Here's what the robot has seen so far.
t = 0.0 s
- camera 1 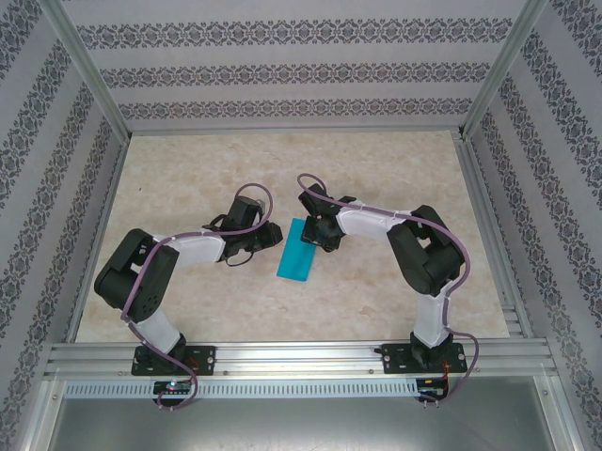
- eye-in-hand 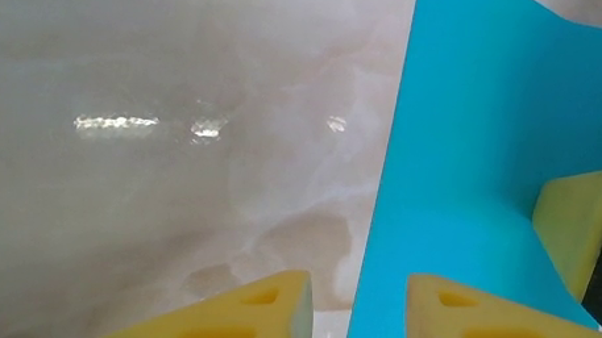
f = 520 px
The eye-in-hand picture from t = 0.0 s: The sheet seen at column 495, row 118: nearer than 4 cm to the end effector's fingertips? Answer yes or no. No
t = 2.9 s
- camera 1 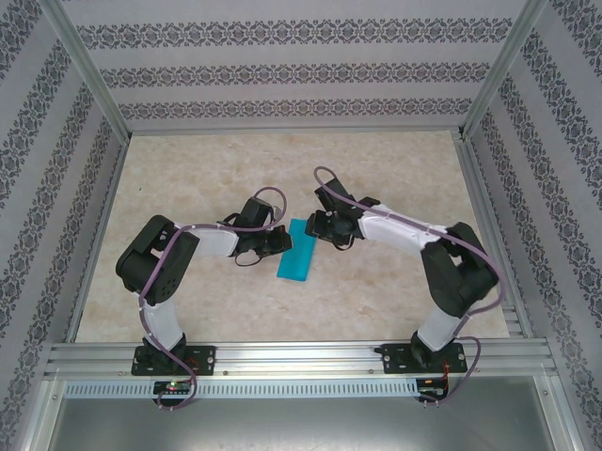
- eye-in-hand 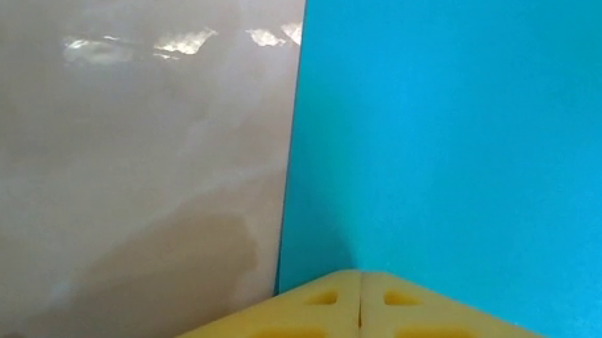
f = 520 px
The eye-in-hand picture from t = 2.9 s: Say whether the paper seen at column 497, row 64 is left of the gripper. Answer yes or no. No
